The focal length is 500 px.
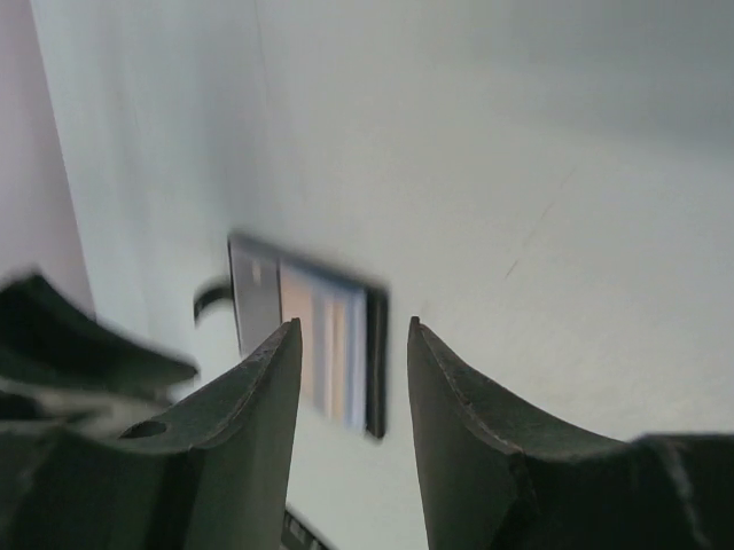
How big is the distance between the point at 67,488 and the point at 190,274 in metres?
0.442

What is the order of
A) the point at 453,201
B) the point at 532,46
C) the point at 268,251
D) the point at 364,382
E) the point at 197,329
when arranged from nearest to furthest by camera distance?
the point at 532,46
the point at 453,201
the point at 364,382
the point at 268,251
the point at 197,329

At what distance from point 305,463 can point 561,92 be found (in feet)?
1.085

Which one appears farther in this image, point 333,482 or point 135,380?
point 333,482

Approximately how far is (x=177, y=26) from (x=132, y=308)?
352 mm

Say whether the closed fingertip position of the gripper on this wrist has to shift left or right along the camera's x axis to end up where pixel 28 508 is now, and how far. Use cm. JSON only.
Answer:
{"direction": "left", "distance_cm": 1.7}

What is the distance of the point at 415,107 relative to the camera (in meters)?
0.237

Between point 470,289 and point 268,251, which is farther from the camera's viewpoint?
point 268,251

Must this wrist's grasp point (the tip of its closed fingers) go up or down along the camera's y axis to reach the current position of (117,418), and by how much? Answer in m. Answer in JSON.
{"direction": "down", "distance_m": 0.065}

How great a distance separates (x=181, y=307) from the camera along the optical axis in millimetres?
489

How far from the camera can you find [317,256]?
319 mm

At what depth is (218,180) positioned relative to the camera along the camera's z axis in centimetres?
37.8

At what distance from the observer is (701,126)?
0.162 meters

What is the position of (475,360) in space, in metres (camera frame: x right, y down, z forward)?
(0.055, 0.043, 0.252)

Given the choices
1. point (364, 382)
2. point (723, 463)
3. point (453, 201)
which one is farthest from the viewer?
point (364, 382)

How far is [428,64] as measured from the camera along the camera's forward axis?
226 millimetres

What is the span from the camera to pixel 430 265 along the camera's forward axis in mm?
256

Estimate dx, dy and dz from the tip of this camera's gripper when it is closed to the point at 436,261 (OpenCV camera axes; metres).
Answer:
(0.039, -0.024, 0.103)

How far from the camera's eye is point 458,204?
234 millimetres

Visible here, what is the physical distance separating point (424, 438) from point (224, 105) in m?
0.307

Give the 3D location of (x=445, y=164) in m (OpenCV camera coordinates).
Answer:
(0.037, -0.052, 0.234)

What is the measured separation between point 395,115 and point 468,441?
0.206 metres

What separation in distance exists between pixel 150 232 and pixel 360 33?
1.095 feet

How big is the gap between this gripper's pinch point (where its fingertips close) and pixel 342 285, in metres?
0.154

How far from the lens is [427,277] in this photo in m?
0.259

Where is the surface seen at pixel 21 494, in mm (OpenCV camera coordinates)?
(-22, 14, 30)

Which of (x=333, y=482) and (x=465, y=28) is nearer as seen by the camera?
(x=465, y=28)
